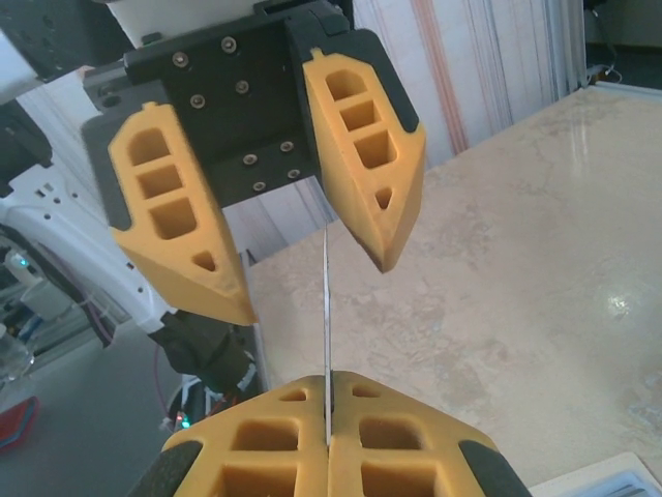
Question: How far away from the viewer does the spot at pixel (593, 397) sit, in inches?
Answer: That's 13.7 inches.

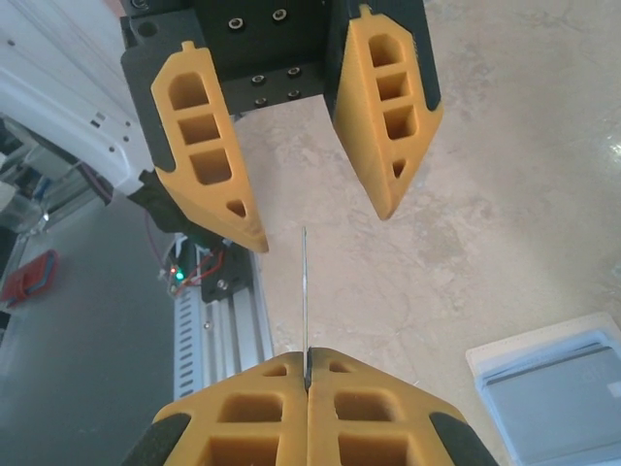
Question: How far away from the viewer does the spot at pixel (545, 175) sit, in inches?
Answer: That's 14.2 inches.

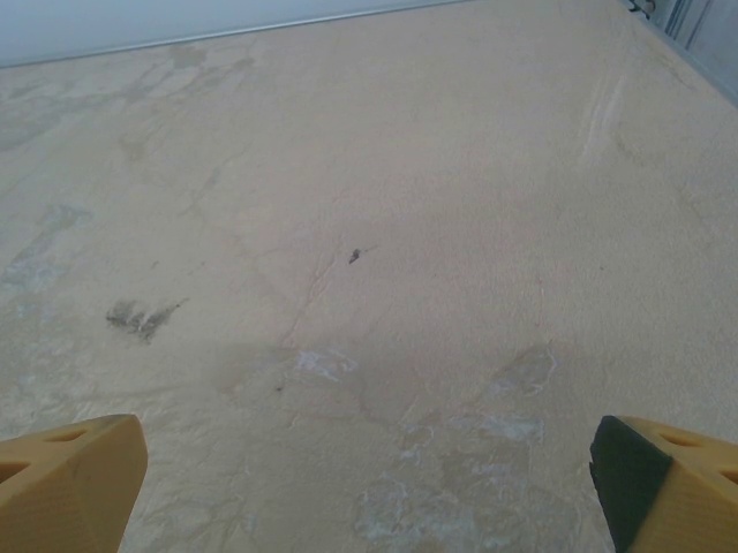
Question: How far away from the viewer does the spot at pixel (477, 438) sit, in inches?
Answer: That's 6.1 inches.

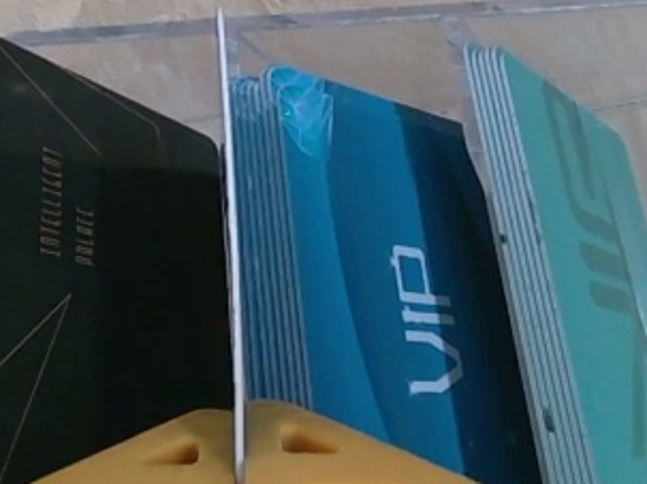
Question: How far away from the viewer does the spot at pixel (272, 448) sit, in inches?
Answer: That's 3.2 inches.

